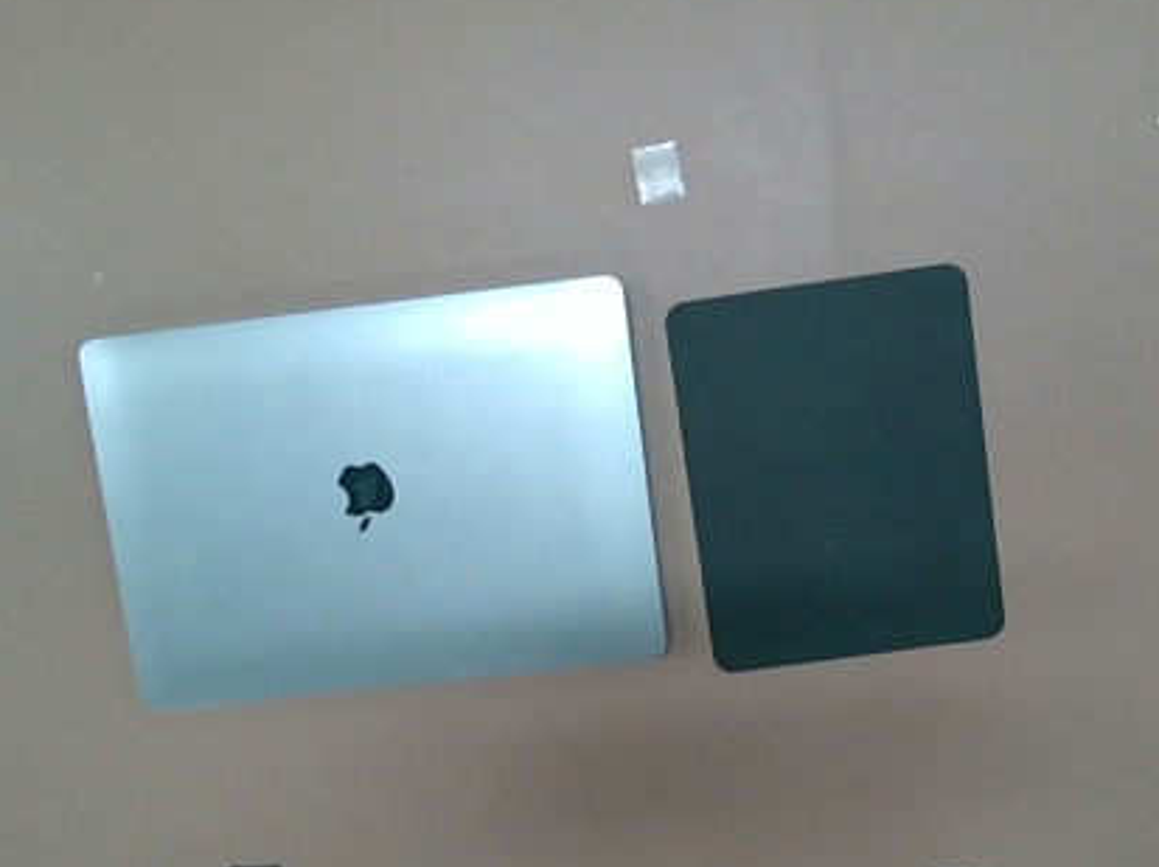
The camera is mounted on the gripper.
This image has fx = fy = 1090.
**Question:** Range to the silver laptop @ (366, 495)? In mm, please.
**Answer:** 595 millimeters.

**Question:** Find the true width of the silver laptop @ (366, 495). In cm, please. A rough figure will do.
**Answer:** 21 centimeters.

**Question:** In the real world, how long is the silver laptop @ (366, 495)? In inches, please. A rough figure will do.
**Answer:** 12 inches.

